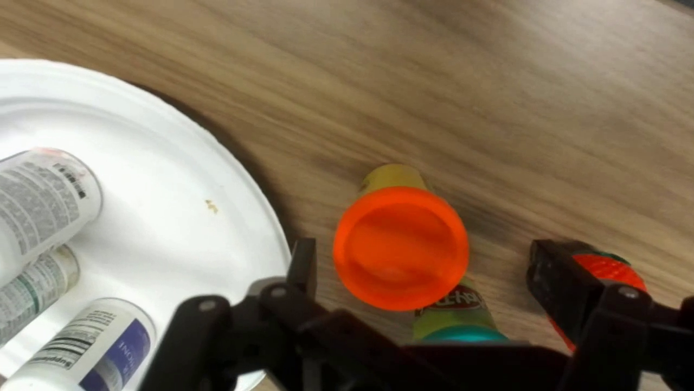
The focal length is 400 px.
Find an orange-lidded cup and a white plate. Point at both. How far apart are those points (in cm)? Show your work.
Orange-lidded cup: at (401, 250), depth ≈ 15.4 cm
White plate: at (184, 239), depth ≈ 21.8 cm
Gap across the image ≈ 11.0 cm
Depth gap = 21.8 - 15.4 = 6.4 cm
Straight-line distance = √(gap across the image² + depth gap²) = √(11.0² + 6.4²) = 12.7 cm
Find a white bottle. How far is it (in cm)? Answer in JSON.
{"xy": [49, 185], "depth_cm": 18.1}
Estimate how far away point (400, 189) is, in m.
0.145
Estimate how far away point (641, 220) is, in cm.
19.6
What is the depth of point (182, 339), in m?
0.093
